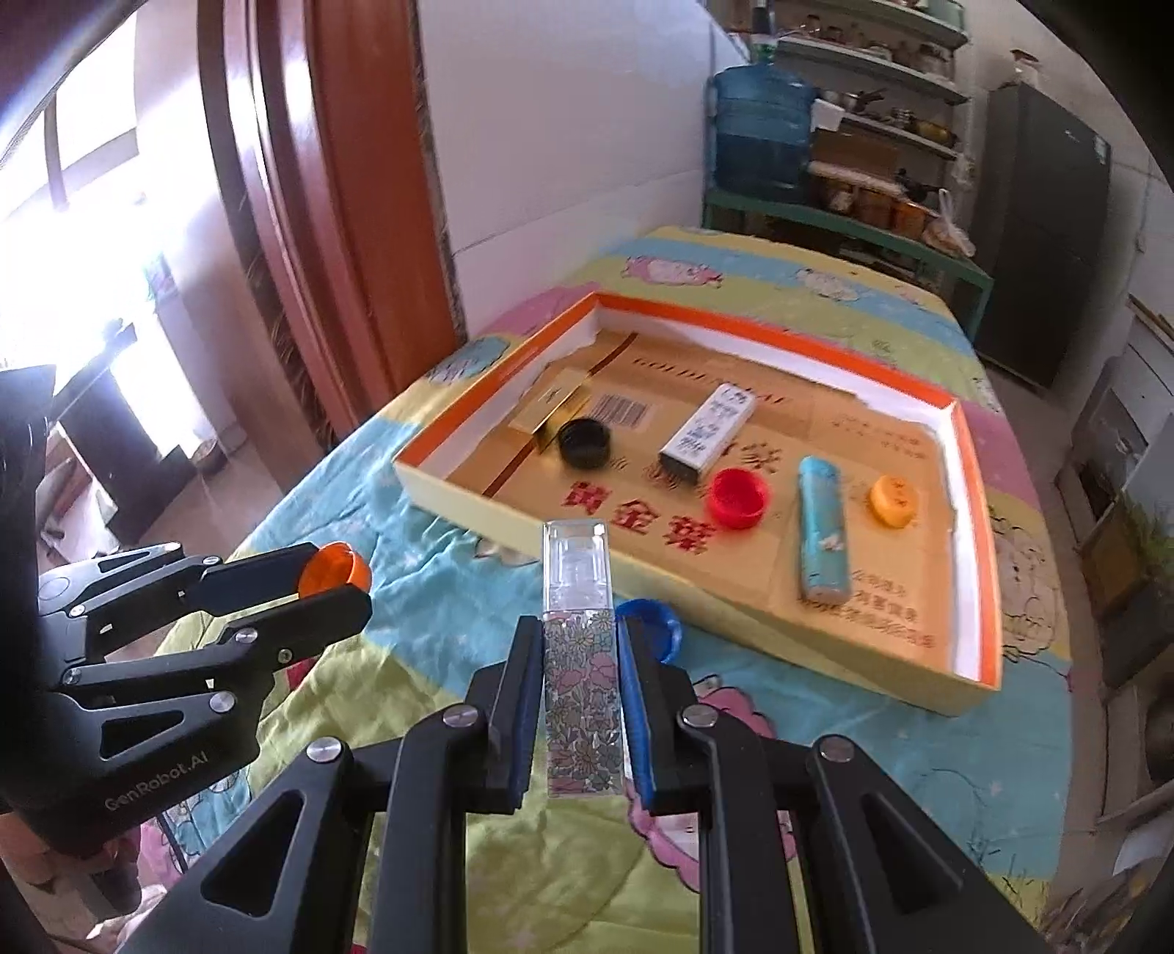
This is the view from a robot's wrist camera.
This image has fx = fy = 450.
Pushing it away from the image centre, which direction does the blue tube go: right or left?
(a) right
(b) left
a
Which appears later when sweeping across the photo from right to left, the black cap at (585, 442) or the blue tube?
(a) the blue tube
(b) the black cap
b
